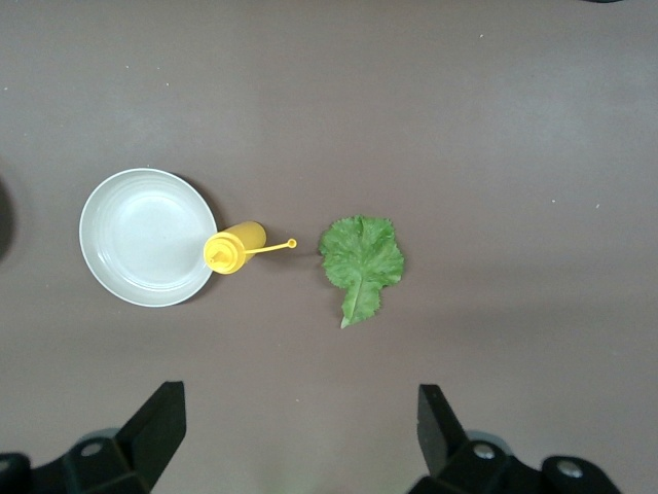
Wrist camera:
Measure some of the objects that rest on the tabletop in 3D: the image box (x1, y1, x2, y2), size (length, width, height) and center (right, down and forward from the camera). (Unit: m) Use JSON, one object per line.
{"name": "yellow squeeze bottle", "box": [204, 221, 297, 275], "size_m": [0.086, 0.045, 0.160], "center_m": [-0.091, -0.011, 0.503]}
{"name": "green lettuce leaf", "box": [319, 215, 404, 327], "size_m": [0.149, 0.109, 0.021], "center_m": [0.052, 0.030, 0.578]}

